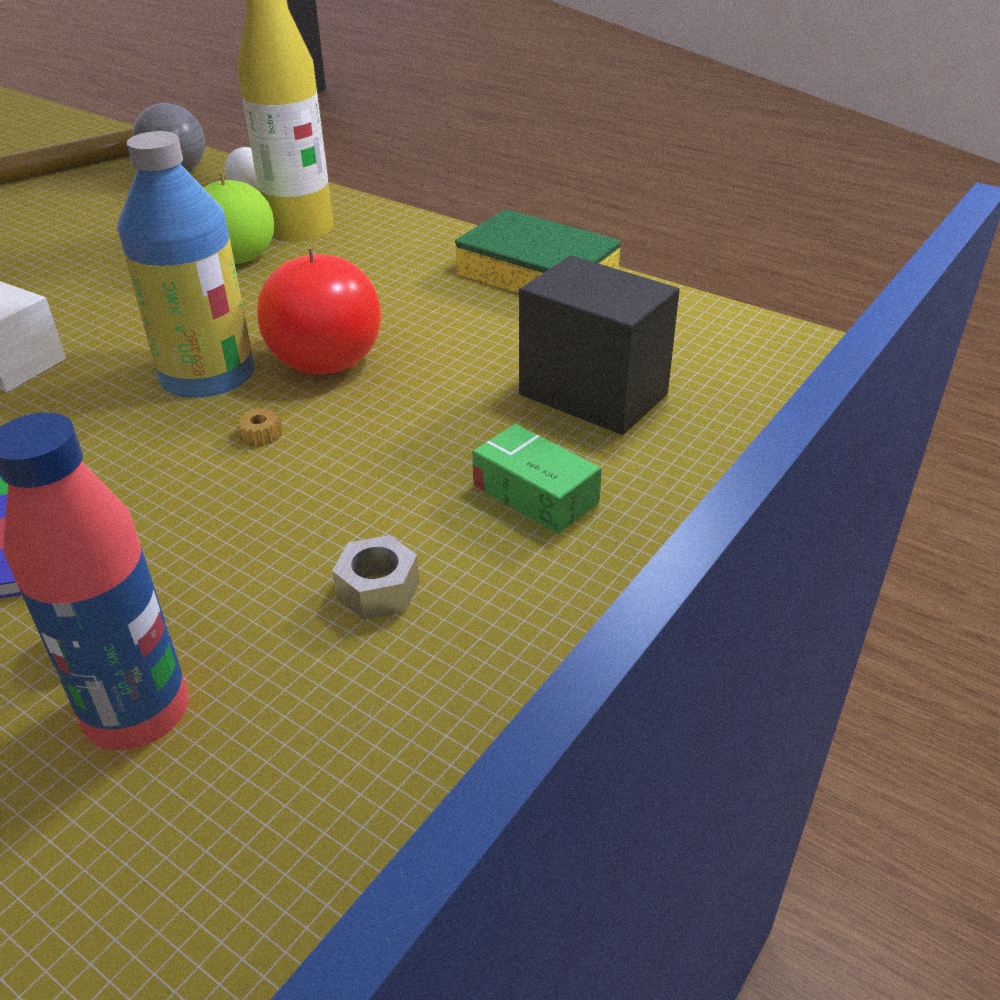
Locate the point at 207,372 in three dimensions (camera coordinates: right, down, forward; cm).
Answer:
(-19.5, -8.5, 66.4)

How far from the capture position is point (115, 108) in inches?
142.98

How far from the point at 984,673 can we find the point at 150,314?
1.370 metres

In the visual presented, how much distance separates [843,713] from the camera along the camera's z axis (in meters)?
1.474

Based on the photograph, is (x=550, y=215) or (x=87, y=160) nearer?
(x=87, y=160)

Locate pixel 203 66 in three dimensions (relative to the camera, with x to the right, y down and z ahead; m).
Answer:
(-1.195, -1.747, 4.018)

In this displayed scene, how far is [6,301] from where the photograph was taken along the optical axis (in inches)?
26.63

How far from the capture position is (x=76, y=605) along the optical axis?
15.50 inches

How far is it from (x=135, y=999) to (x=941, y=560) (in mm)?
1631

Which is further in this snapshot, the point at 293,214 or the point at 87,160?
the point at 87,160

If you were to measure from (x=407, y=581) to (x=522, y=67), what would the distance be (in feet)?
12.684

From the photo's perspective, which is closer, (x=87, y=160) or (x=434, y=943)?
(x=434, y=943)

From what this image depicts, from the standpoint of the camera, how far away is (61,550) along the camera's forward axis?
1.246ft

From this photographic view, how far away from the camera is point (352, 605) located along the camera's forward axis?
0.513 meters

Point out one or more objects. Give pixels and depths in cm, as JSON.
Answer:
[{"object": "bottle", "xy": [87, 587], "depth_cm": 39.1}, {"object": "nut", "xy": [373, 563], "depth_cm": 53.2}]

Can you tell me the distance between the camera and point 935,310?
0.564m

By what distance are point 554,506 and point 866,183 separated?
2847 millimetres

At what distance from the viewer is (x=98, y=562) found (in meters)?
0.388
